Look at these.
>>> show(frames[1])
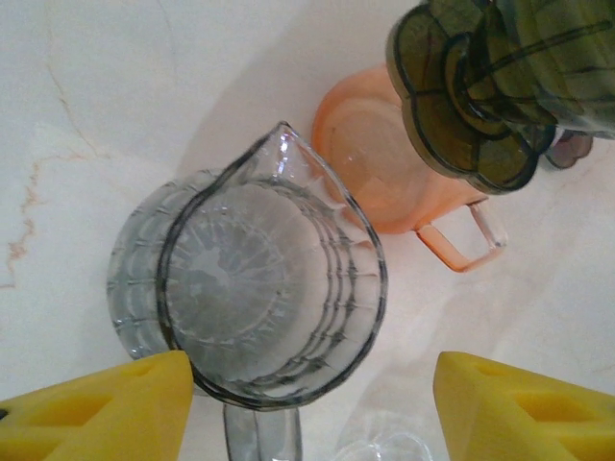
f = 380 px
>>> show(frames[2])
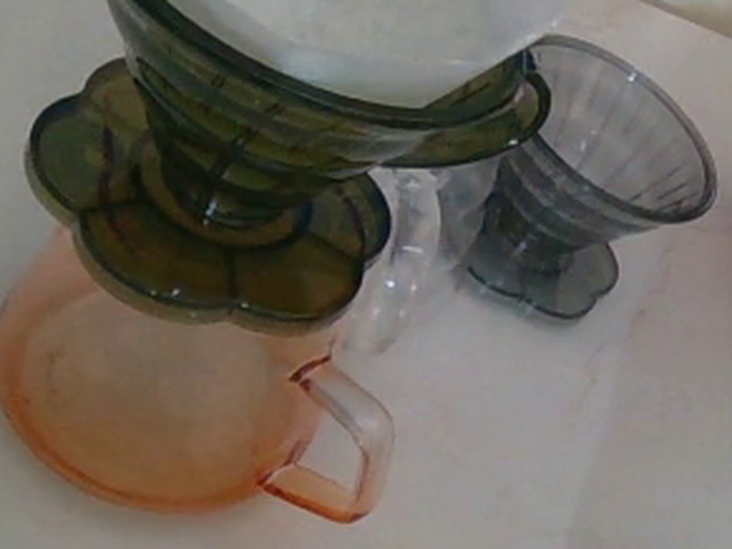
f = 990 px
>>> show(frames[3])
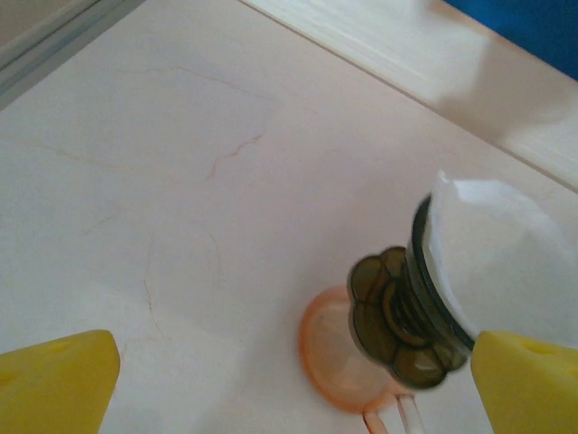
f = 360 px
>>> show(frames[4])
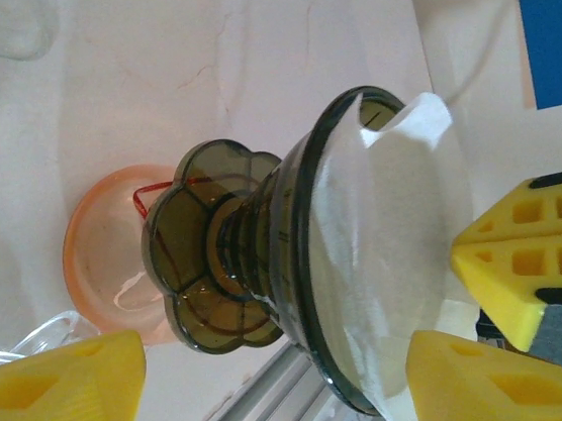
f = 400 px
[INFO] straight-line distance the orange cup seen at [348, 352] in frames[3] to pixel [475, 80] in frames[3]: 0.435 meters
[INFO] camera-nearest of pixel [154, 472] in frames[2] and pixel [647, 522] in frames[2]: Pixel [154, 472] in frames[2]
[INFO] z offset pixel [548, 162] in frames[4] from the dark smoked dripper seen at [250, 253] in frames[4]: 0.487 meters
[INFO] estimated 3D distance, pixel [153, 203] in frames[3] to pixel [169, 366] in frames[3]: 0.137 meters
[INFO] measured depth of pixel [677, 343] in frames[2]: 0.465 meters
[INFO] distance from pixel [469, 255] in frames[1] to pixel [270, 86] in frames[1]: 0.184 meters
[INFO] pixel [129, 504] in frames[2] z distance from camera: 0.303 meters
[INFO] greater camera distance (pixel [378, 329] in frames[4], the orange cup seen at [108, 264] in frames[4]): The orange cup seen at [108, 264] in frames[4]
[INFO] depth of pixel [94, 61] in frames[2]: 0.424 meters
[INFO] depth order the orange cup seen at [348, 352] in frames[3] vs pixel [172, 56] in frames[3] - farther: Pixel [172, 56] in frames[3]
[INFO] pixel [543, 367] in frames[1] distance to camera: 0.299 meters
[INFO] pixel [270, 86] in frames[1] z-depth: 0.227 meters
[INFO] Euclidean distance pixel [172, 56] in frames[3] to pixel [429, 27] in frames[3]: 0.339 meters
